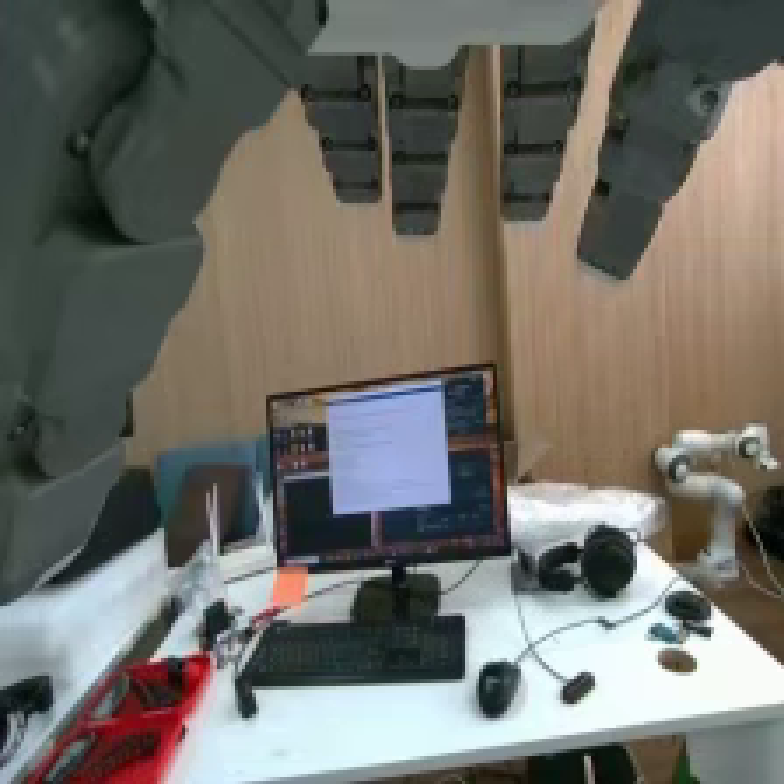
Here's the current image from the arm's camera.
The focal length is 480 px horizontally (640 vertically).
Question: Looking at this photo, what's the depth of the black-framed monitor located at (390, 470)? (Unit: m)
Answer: About 1.088 m from the camera.

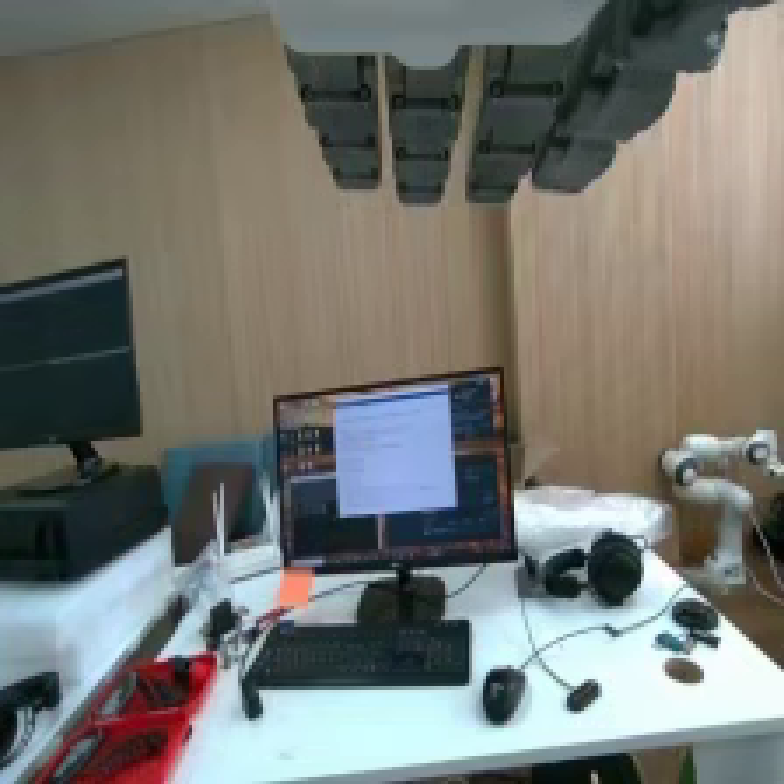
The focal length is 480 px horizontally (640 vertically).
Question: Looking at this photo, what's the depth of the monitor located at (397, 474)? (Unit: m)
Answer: About 1.088 m from the camera.

